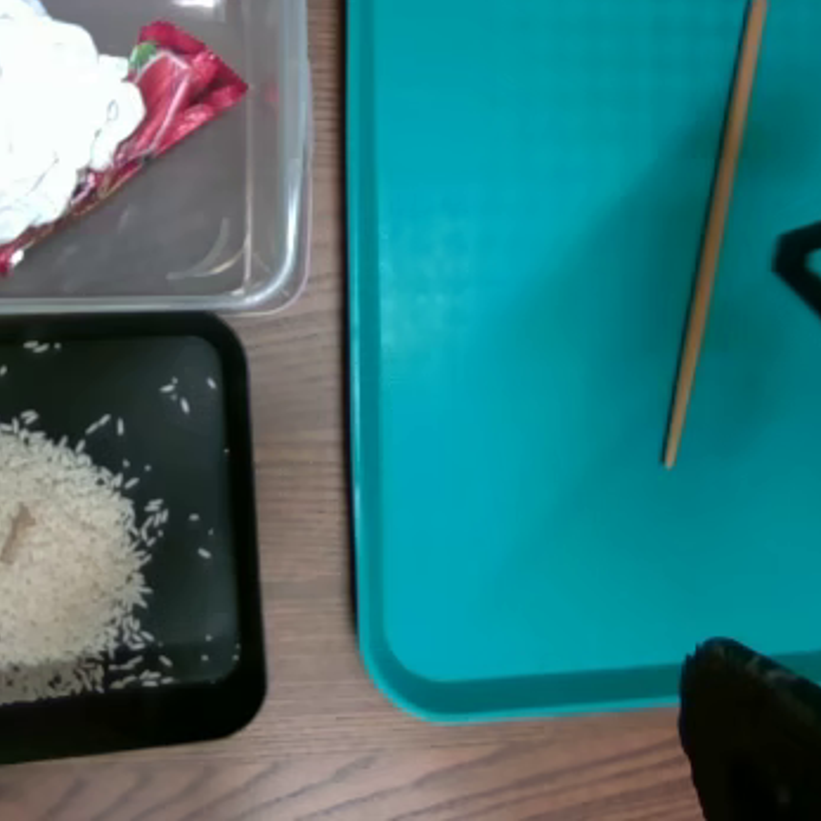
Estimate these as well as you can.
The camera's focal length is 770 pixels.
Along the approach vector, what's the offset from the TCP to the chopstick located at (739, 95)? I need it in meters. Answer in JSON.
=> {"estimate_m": 0.342}
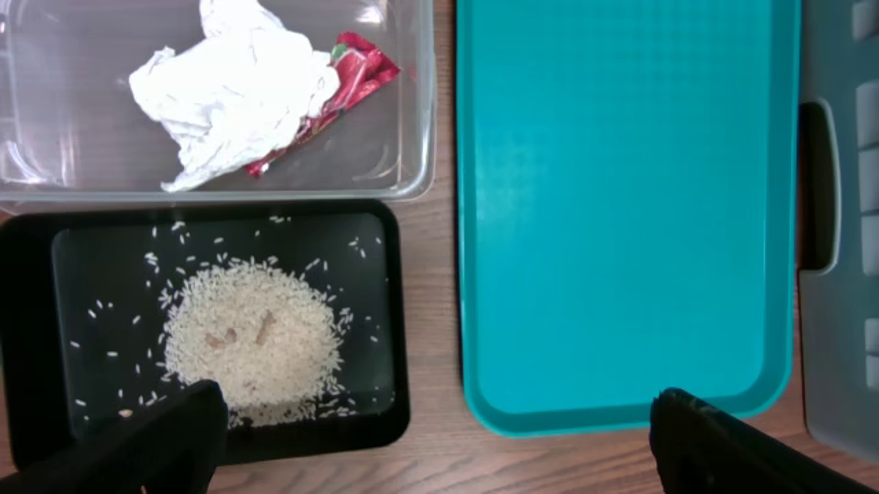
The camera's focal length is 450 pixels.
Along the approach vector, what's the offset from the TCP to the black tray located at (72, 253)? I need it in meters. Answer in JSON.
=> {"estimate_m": 0.224}
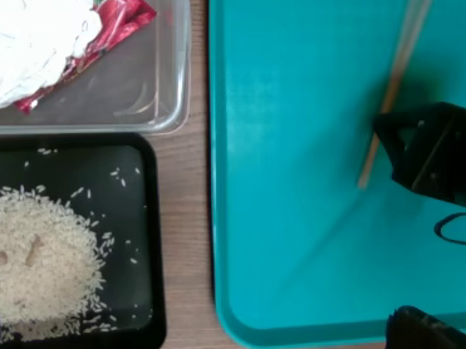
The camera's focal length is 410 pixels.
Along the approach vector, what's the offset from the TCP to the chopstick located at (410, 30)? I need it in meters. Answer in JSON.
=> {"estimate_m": 0.338}
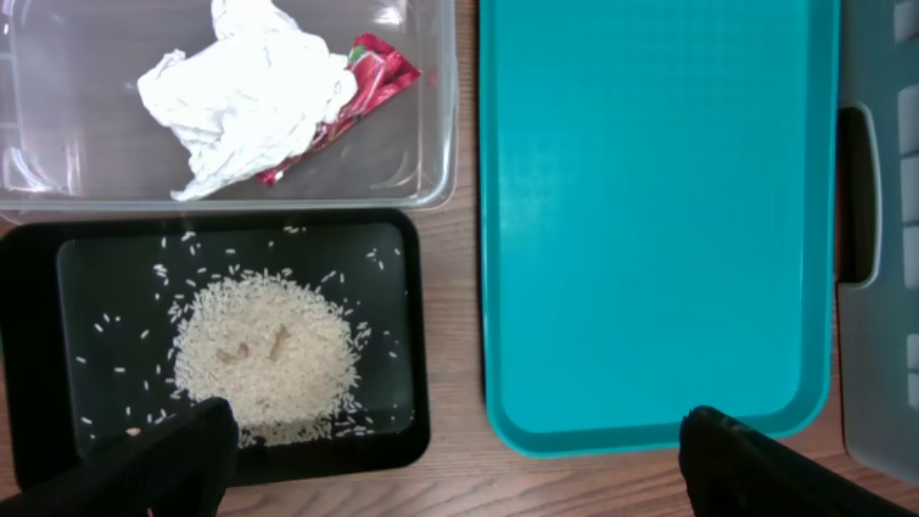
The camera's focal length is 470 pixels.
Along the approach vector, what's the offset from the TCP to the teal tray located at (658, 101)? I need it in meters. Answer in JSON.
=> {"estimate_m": 0.329}
